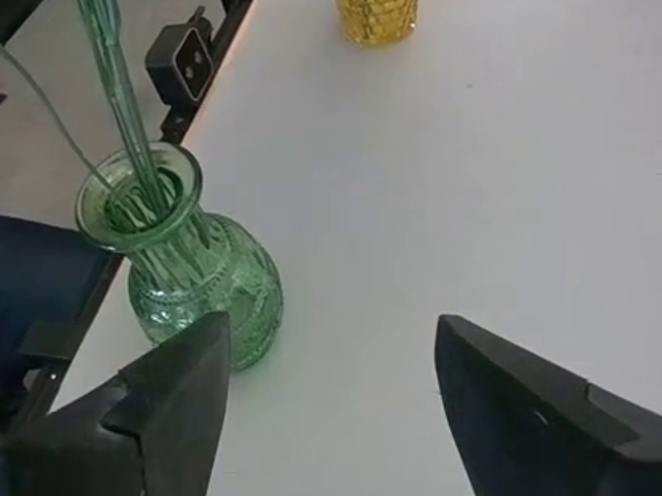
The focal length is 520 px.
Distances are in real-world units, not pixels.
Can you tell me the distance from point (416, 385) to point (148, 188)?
168mm

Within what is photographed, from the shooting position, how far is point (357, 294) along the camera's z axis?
11.99 inches

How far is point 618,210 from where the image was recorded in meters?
0.314

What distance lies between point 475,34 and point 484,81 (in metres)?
0.054

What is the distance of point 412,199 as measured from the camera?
33.5 cm

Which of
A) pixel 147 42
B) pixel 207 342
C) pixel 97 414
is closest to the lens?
pixel 97 414

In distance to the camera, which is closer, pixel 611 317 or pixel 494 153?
pixel 611 317

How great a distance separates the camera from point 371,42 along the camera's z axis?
0.416 m

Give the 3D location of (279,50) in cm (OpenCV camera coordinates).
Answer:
(-4.5, -16.8, 43.2)

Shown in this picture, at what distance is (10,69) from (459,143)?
221.5cm

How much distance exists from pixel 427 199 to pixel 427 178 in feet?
0.054

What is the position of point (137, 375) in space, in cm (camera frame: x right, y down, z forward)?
(-2.8, 1.8, 7.1)

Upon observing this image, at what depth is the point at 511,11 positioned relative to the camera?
16.41 inches

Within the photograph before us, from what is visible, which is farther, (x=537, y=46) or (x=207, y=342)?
(x=537, y=46)

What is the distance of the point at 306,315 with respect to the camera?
30.1cm

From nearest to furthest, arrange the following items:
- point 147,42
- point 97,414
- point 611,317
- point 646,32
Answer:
point 97,414 < point 611,317 < point 646,32 < point 147,42

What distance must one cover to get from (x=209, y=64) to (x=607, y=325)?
1.108ft

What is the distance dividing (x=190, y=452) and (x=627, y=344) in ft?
0.860

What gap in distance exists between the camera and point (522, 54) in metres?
0.390

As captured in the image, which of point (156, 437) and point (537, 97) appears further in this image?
point (537, 97)

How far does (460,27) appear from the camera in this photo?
415mm

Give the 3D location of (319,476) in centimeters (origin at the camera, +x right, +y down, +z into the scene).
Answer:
(-0.6, 11.3, 25.5)

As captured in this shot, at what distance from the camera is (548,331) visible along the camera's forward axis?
0.922ft
